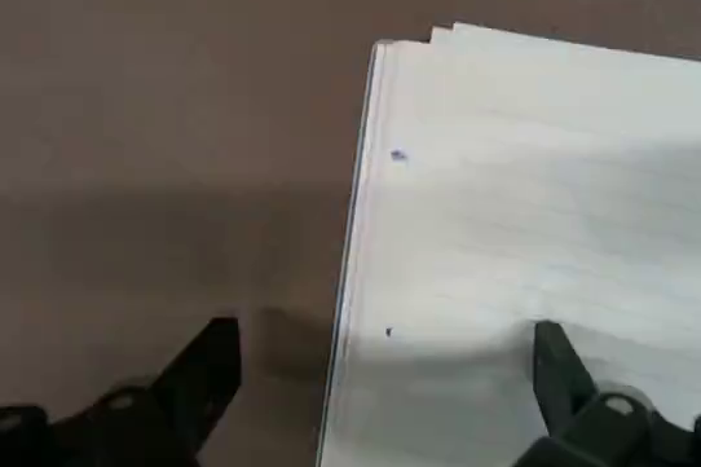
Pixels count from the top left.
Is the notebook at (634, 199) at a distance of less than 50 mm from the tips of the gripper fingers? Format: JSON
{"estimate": false}
